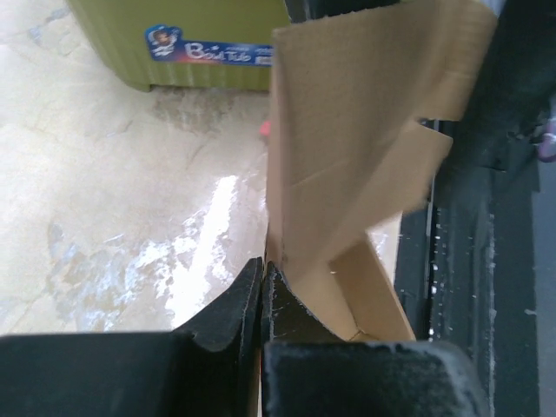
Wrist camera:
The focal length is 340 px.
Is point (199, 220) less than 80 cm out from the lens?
yes

